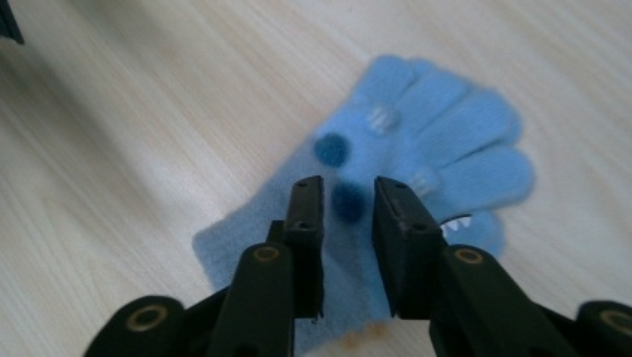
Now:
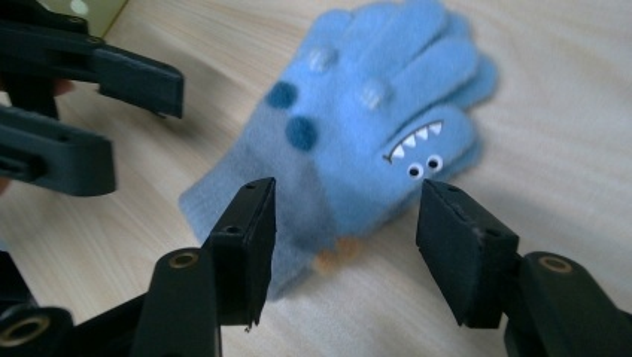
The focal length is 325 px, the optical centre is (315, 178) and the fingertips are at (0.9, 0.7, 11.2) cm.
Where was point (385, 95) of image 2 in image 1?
[435, 189]
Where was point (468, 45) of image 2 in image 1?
[524, 162]
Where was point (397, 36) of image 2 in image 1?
[462, 127]
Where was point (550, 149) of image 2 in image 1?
[556, 264]
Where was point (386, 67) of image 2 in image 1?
[442, 155]
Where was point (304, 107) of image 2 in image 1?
[357, 171]
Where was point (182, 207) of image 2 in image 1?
[194, 247]
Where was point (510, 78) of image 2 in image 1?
[540, 188]
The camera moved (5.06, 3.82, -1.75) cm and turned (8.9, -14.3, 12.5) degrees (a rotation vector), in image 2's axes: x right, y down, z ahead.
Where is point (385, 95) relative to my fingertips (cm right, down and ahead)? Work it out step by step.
Same point in image 1: (435, 189)
Lens distortion: small
Corrected for the turn = (435, 189) rotated by (-8.9, 14.3, -12.5) degrees = (546, 205)
Shift in x = 546 - 385 = 161 px
Pixels from centre = 546 - 315 = 231 px
Depth = (focal length × move right - pixels from centre × move ahead) / shift = (325 × 5.06 - 231 × (-1.75)) / 161 = (1644.5 - (-404.25)) / 161 = 2048.75 / 161 = 12.7 cm
Right of the camera = (x - centre x) × depth / focal length = (385 - 315) × 12.7 / 325 = 2.7 cm
Down from the camera = (y - centre y) × depth / focal length = (95 - 178) × 12.7 / 325 = -3.2 cm
Offset = (right, down, depth) - fingertips = (2.7, -3.2, 12.7) - (0.9, 0.7, 11.2) = (1.8, -3.9, 1.5) cm
Is that point where the fingertips would close? no
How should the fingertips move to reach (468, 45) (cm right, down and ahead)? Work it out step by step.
Same point in image 1: (524, 162)
Lens distortion: small
Corrected for the turn = (524, 162) rotated by (-8.9, 14.3, -12.5) degrees = (656, 149)
Shift in x = 656 - 468 = 188 px
Pixels from centre = 656 - 315 = 341 px
Depth = (focal length × move right - pixels from centre × move ahead) / shift = (325 × 5.06 - 341 × (-1.75)) / 188 = (1644.5 - (-596.75)) / 188 = 2241.25 / 188 = 11.9 cm
Right of the camera = (x - centre x) × depth / focal length = (468 - 315) × 11.9 / 325 = 5.6 cm
Down from the camera = (y - centre y) × depth / focal length = (45 - 178) × 11.9 / 325 = -4.9 cm
Offset = (right, down, depth) - fingertips = (5.6, -4.9, 11.9) - (0.9, 0.7, 11.2) = (4.7, -5.6, 0.7) cm
Is that point where the fingertips would close? no
